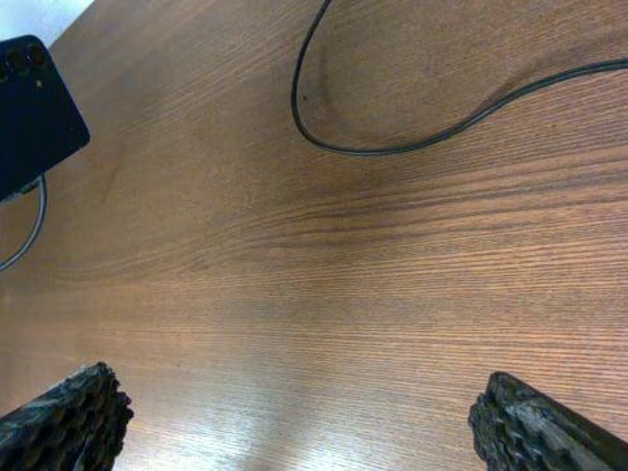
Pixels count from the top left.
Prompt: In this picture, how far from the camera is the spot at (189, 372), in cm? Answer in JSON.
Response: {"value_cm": 42.3}

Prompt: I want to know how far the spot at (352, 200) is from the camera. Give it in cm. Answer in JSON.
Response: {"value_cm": 31.7}

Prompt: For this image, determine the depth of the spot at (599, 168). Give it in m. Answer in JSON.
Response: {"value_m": 0.224}

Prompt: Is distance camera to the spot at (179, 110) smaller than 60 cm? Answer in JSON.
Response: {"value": true}

